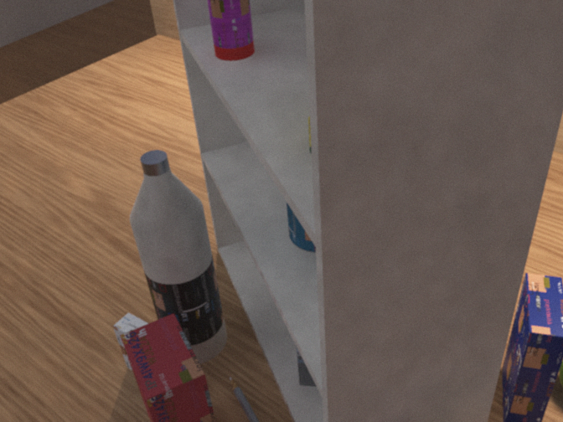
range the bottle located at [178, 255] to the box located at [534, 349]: 40.7 centimetres.
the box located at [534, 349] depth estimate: 63.0 centimetres.
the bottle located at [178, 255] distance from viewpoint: 71.3 centimetres.
